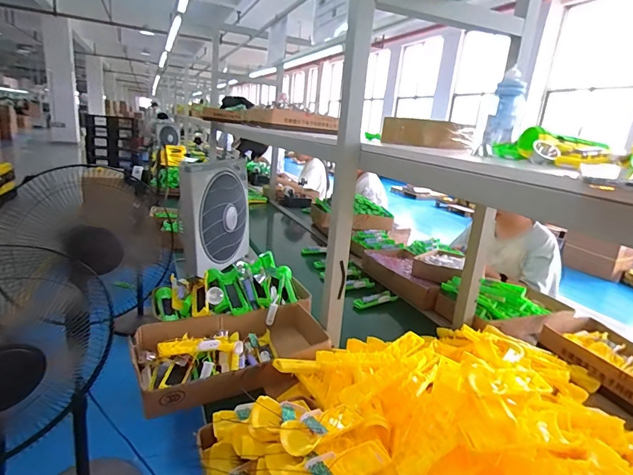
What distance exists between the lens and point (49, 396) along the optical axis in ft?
2.526

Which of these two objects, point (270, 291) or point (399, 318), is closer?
point (270, 291)

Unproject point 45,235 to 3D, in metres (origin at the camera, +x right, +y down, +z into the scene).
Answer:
(-0.745, -0.004, 1.067)

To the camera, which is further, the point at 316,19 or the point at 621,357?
the point at 316,19

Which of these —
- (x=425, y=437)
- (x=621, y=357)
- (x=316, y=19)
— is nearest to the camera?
(x=425, y=437)

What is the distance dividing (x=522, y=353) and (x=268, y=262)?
72.2 cm

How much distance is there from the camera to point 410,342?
896mm

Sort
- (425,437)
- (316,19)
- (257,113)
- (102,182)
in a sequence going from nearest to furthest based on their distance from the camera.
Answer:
(425,437)
(316,19)
(257,113)
(102,182)

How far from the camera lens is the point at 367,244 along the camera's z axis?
1781 millimetres

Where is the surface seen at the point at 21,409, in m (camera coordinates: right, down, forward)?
(-0.561, 0.327, 0.737)

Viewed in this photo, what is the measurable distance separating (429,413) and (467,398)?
6.4 cm

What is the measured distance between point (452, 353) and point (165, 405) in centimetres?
62.7

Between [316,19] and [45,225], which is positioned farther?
[316,19]

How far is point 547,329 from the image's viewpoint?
3.522 feet

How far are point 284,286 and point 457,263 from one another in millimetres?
612

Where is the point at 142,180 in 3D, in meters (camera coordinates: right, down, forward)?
(-1.000, -0.326, 2.228)

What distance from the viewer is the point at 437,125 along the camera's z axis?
98.5cm

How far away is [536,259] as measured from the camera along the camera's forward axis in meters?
1.499

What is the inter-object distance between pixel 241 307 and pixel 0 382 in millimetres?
502

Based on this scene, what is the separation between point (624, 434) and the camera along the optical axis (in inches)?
26.85

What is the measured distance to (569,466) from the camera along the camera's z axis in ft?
1.859

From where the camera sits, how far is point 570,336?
1.032m

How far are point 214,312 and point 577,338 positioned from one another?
0.958m
